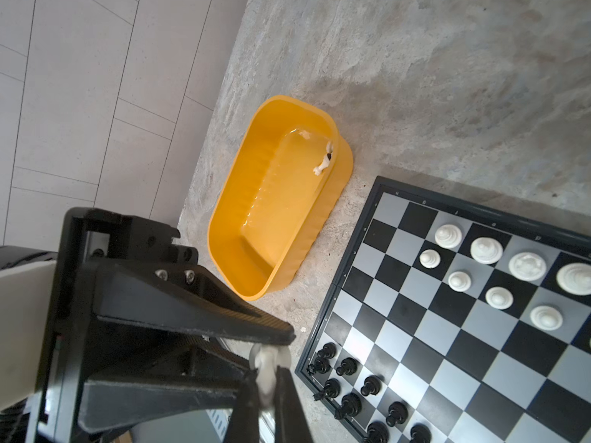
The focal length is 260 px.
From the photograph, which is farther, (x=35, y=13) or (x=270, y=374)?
(x=35, y=13)

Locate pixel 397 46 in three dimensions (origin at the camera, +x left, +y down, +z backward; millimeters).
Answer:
(-117, -191, -330)

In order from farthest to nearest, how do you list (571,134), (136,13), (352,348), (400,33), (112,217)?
(136,13) → (400,33) → (352,348) → (571,134) → (112,217)

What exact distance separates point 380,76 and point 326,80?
0.269 ft

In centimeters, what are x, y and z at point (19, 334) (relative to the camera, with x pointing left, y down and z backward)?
(10.3, 3.9, -8.3)

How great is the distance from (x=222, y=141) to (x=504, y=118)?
44.3cm

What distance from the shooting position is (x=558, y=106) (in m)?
0.24

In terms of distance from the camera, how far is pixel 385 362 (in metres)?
0.27

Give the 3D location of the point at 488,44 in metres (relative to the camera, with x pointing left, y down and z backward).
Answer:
(-0.179, -0.155, -0.275)

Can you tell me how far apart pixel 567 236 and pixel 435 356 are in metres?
0.13

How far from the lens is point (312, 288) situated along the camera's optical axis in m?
0.35

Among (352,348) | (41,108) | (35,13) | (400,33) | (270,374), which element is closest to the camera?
(270,374)

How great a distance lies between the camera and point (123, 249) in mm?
119

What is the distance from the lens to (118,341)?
10.6 cm

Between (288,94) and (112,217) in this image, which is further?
(288,94)

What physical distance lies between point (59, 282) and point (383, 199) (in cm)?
27.7

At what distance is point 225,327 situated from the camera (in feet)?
0.32

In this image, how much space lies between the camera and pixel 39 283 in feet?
0.31

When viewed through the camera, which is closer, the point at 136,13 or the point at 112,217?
the point at 112,217

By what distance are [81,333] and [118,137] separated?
22.25 inches

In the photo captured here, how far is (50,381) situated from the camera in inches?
3.49

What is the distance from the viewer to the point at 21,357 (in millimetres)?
83

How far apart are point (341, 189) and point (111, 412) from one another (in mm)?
295
